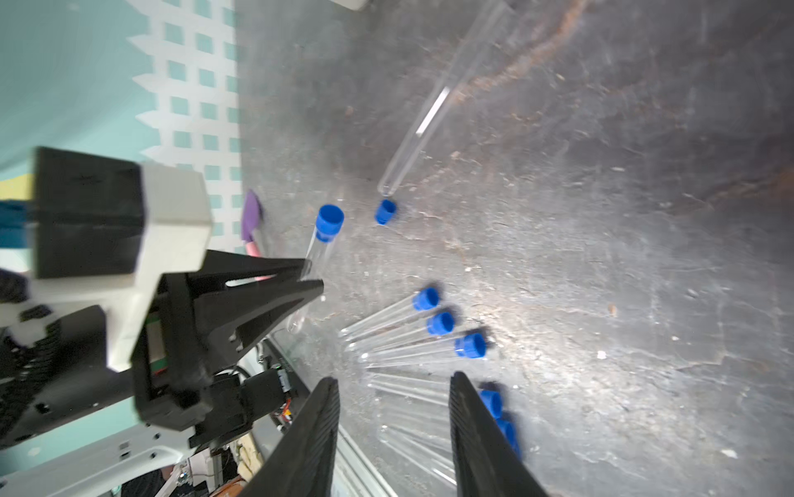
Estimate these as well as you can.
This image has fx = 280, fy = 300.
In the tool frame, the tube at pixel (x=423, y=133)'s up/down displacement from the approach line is 0.060 m up.
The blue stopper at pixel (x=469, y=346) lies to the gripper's right.
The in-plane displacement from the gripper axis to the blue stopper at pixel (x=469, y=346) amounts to 0.055 m right and 0.062 m down.
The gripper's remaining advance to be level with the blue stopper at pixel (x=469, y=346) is 0.083 m.
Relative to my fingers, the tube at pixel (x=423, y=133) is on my right.
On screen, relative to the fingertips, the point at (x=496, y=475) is lower.
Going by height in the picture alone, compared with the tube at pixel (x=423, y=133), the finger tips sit lower.
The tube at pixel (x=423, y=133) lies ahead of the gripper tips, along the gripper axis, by 0.173 m.
